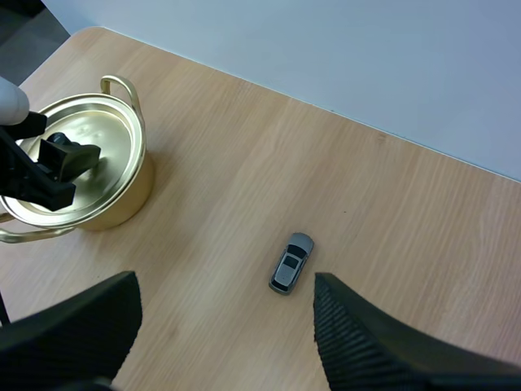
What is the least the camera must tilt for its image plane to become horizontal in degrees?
26
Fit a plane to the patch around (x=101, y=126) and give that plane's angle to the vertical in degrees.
80
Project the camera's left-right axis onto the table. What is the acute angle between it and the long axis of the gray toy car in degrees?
63
